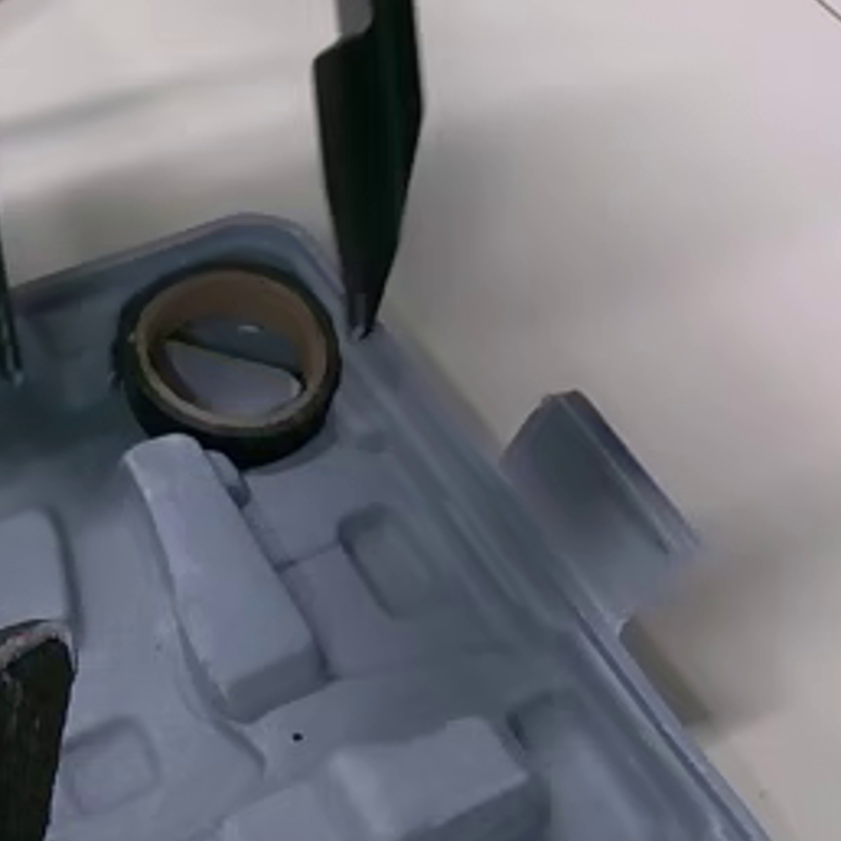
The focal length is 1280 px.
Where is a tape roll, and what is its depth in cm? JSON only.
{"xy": [252, 301], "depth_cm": 25.9}
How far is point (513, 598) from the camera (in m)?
0.223
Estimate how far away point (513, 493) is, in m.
0.228
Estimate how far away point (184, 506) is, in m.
0.232
